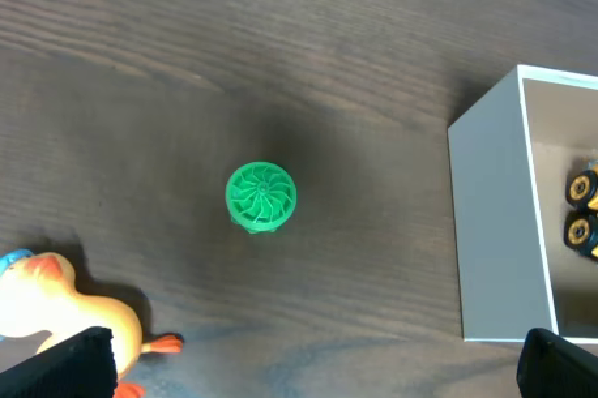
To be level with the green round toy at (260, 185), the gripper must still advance 20.9 cm.
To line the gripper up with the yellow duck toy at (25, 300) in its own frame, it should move 16.5 cm left and 8.6 cm down.
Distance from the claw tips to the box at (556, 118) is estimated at 34.0 cm.
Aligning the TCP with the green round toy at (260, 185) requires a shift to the left.
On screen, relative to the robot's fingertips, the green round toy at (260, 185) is higher.
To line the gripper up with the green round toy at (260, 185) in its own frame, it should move 3.7 cm left and 5.3 cm down.
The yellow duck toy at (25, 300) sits 22.2 cm from the gripper's fingertips.
